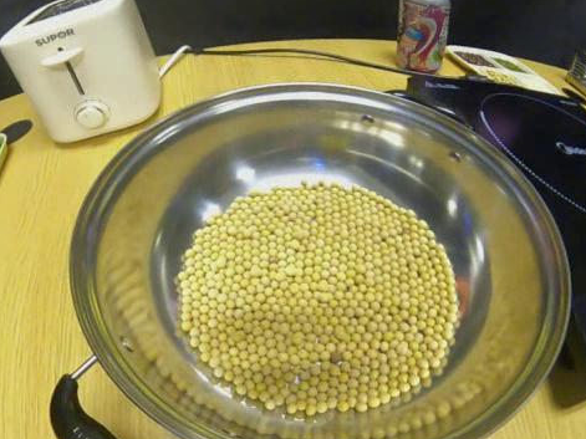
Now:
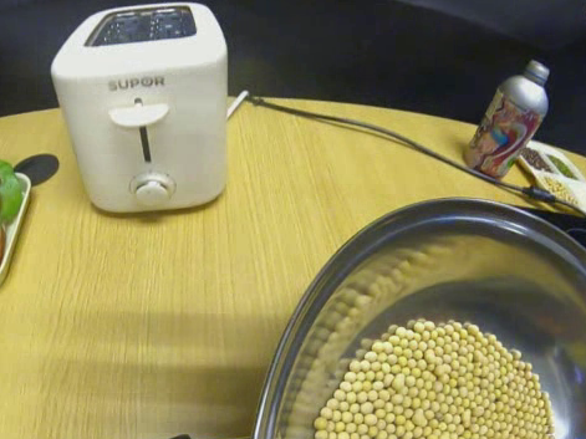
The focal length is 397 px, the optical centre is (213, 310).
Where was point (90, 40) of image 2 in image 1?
[30, 21]
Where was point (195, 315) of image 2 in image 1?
hidden
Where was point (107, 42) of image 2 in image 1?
[41, 19]
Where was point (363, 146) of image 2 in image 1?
[293, 66]
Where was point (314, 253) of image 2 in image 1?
hidden
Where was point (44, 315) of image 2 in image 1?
[13, 223]
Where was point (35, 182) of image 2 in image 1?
[12, 138]
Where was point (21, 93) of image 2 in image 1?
[1, 82]
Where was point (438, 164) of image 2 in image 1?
[366, 69]
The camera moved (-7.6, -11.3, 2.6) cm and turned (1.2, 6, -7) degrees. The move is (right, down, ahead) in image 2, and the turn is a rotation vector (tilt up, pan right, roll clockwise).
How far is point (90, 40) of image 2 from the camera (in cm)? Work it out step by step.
In image 1: (30, 21)
Lens distortion: too large to triangulate
Estimated depth ≈ 22.8 cm
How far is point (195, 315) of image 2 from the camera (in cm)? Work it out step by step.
In image 1: hidden, so can't triangulate
Estimated depth ≈ 28.6 cm
